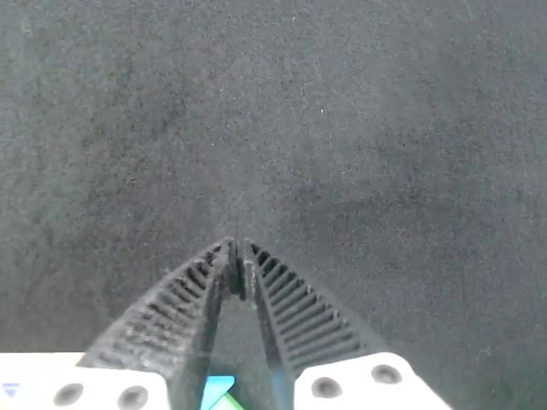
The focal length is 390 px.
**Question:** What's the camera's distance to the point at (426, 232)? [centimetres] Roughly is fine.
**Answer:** 18 cm

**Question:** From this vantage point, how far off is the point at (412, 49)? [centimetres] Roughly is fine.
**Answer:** 19 cm

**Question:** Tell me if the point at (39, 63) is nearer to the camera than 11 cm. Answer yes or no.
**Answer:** No

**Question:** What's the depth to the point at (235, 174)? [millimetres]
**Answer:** 179 mm

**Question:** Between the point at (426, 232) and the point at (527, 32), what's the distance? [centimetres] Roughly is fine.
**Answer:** 11 cm

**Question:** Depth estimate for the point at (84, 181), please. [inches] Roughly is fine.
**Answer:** 7 in

